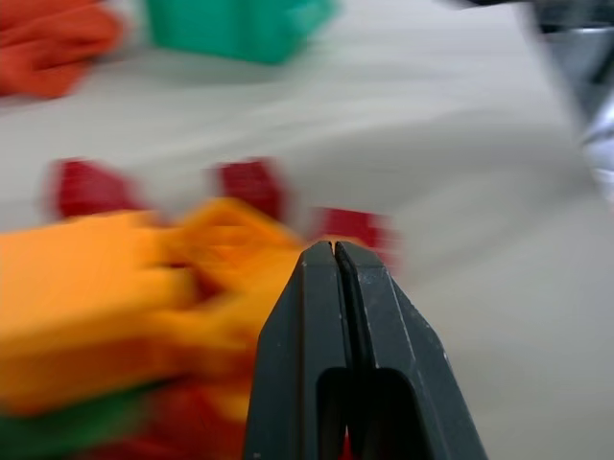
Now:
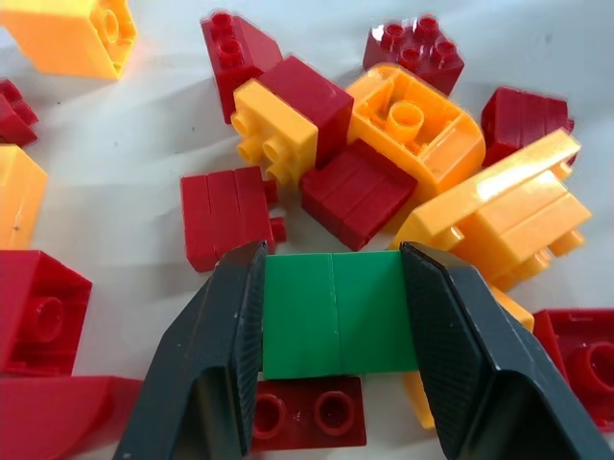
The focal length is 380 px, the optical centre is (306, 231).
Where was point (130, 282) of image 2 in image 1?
out of view
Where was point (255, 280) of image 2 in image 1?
on the gripper
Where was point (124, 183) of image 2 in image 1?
out of view
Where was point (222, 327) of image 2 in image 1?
on the gripper
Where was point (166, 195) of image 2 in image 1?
out of view
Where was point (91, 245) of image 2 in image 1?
out of view
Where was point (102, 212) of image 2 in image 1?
out of view
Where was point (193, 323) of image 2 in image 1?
on the gripper
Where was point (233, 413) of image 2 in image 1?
on the gripper
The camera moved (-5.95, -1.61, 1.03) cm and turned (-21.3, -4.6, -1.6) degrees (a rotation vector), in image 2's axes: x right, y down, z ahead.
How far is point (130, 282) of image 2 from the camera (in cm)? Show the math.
Match in image 1: out of view, so can't triangulate
Depth by eye ≈ 12.9 cm
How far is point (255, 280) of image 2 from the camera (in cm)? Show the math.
Match in image 1: it moves with the camera, so can't triangulate
Depth by eye ≈ 8.8 cm
